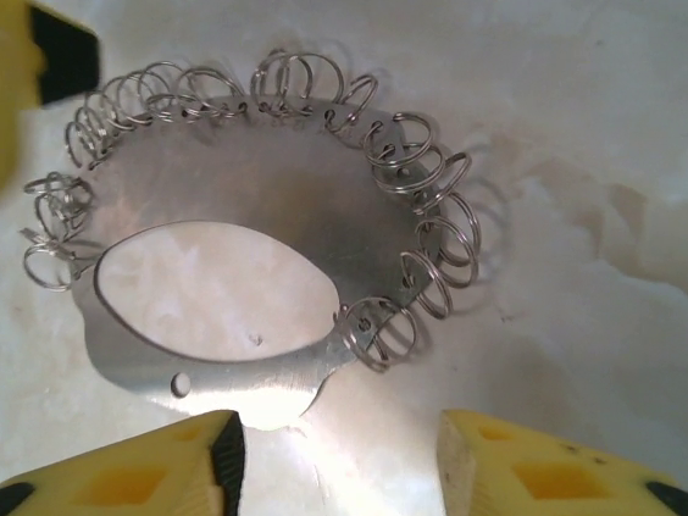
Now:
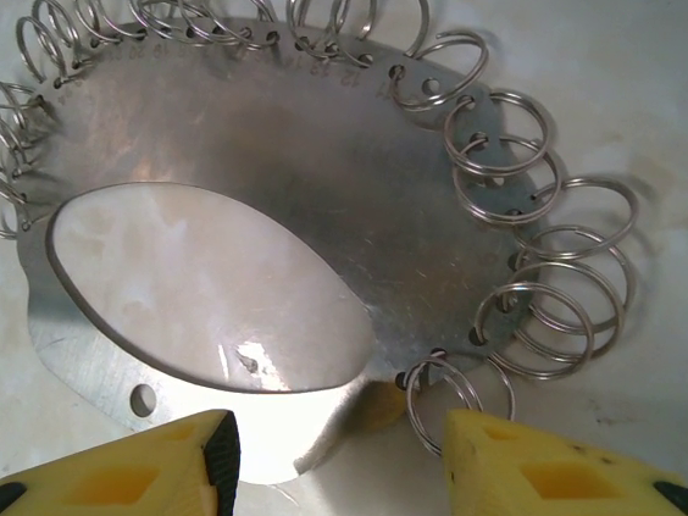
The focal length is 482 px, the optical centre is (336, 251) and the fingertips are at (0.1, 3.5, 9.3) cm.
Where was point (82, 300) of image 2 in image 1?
[126, 322]
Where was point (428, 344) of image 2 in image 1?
[377, 295]
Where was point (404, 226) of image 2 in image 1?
[349, 218]
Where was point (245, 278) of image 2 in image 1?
[245, 278]
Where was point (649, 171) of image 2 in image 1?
[504, 143]
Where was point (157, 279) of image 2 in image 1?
[181, 294]
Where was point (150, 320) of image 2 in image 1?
[179, 325]
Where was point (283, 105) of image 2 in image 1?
[255, 152]
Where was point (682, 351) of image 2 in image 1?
[546, 258]
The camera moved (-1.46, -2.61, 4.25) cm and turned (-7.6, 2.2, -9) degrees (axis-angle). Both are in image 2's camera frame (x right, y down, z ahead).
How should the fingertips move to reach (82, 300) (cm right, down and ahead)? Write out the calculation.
Match in image 1: (126, 322)
Lens distortion: small
Corrected for the turn = (126, 322) rotated by (7.6, -2.2, 9) degrees = (101, 223)
Disparity in y = 223 - 300 = -77 px
Pixels from centre = 223 - 251 = -28 px
Depth = (focal length * move down - pixels from centre * move ahead) / disparity = (482 * (-2.61) - (-28) * 4.25) / (-77) = (-1258.02 - (-119)) / (-77) = -1139.02 / (-77) = 14.8 cm
Right of the camera = (x - centre x) * depth / focal length = (82 - 336) * 14.8 / 482 = -7.8 cm
Down from the camera = (y - centre y) * depth / focal length = (300 - 251) * 14.8 / 482 = 1.5 cm
From the fingertips = (right, down, depth) - fingertips = (-7.8, 1.5, 14.8) - (0.1, 3.5, 9.3) = (-7.9, -2.0, 5.5) cm
Is that point where the fingertips would close? no
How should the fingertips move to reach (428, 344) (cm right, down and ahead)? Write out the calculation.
Match in image 1: (377, 295)
Lens distortion: small
Corrected for the turn = (377, 295) rotated by (7.6, -2.2, 9) degrees = (356, 236)
Disparity in y = 236 - 344 = -108 px
Pixels from centre = 236 - 251 = -15 px
Depth = (focal length * move down - pixels from centre * move ahead) / disparity = (482 * (-2.61) - (-15) * 4.25) / (-108) = (-1258.02 - (-63.75)) / (-108) = -1194.27 / (-108) = 11.1 cm
Right of the camera = (x - centre x) * depth / focal length = (428 - 336) * 11.1 / 482 = 2.1 cm
Down from the camera = (y - centre y) * depth / focal length = (344 - 251) * 11.1 / 482 = 2.1 cm
From the fingertips = (right, down, depth) - fingertips = (2.1, 2.1, 11.1) - (0.1, 3.5, 9.3) = (2.0, -1.4, 1.8) cm
Is that point where the fingertips would close? no
